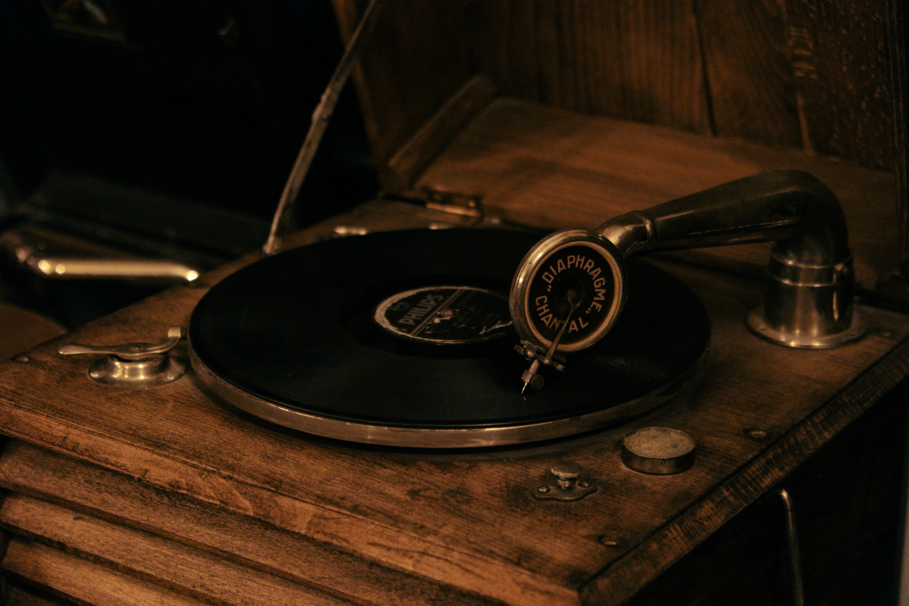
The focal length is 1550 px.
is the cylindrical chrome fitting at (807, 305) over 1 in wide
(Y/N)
Y
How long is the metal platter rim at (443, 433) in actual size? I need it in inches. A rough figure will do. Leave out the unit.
9
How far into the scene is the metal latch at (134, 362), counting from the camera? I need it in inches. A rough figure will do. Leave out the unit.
30
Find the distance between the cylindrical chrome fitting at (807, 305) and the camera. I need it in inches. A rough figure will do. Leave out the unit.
31
